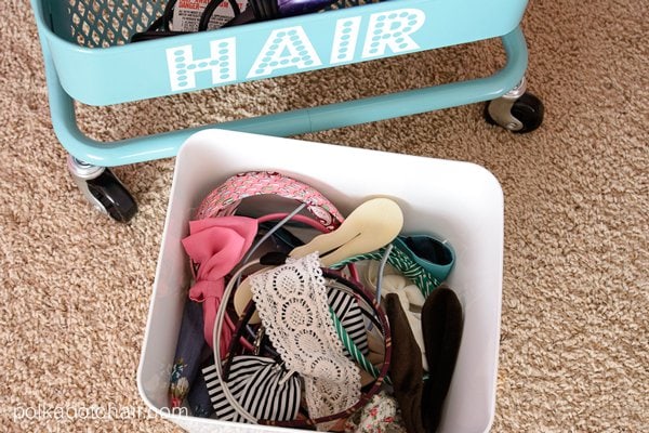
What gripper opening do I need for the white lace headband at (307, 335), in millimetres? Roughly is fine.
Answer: 54
